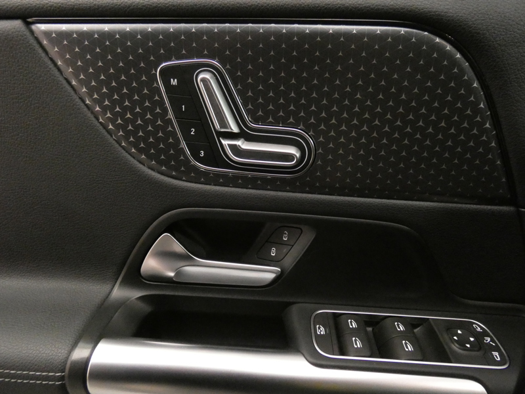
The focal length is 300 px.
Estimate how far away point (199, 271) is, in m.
0.247
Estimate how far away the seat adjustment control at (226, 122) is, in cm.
23.2
